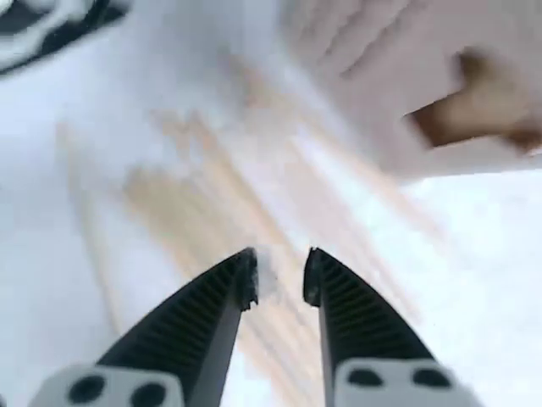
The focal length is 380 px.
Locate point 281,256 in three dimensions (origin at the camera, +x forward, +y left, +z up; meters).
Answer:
(0.246, -0.002, -0.034)

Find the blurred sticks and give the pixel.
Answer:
(212, 213)

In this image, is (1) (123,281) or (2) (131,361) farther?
(1) (123,281)

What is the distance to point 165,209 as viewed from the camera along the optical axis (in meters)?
0.234

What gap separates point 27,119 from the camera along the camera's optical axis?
0.222m

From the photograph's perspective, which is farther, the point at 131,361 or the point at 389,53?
the point at 389,53

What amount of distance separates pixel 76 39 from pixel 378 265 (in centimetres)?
23.7

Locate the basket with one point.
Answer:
[381,102]

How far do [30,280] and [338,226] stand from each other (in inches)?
7.43

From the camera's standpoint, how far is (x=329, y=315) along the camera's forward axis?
0.329 ft

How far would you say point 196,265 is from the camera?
23.8 cm

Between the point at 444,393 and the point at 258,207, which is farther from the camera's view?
the point at 258,207

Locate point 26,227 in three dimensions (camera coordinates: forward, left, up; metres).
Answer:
(0.221, 0.146, -0.014)

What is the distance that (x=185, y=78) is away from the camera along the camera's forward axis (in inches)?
9.46

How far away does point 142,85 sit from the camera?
235mm

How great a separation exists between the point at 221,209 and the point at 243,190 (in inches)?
0.73

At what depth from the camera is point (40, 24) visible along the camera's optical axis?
0.732 feet

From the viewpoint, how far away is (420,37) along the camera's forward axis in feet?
0.475

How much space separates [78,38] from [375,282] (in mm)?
242
